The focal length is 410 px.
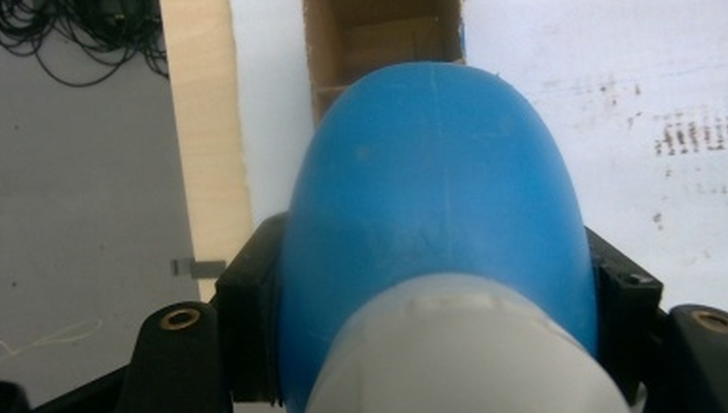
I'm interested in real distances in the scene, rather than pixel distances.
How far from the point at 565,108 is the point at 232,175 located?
1.181 ft

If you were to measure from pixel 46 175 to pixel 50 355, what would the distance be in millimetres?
546

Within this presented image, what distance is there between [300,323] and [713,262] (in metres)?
0.472

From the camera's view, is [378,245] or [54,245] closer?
[378,245]

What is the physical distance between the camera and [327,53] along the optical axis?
1.047ft

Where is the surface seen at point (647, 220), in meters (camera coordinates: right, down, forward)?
(0.280, 0.014, 0.393)

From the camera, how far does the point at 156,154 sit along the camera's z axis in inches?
45.99

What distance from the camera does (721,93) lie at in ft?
1.235

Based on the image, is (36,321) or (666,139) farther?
(36,321)

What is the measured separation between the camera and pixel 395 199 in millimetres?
74

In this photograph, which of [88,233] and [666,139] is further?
[88,233]

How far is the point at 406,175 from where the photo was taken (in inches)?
2.96

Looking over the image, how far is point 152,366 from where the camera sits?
0.061 m

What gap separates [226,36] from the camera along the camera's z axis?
45.9cm

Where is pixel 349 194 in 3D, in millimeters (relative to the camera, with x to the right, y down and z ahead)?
(-3, -2, 76)

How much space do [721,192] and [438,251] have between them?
1.495 ft

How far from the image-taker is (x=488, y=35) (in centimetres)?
40.5

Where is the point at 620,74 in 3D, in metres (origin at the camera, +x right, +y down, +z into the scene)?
(0.249, -0.128, 0.389)

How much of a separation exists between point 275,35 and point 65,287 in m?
1.201

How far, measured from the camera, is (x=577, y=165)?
0.400m

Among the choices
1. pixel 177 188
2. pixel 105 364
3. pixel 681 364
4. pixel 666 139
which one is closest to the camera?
pixel 681 364

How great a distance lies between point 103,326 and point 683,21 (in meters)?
1.472

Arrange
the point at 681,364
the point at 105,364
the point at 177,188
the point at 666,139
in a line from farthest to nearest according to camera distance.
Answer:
the point at 105,364 > the point at 177,188 > the point at 666,139 > the point at 681,364
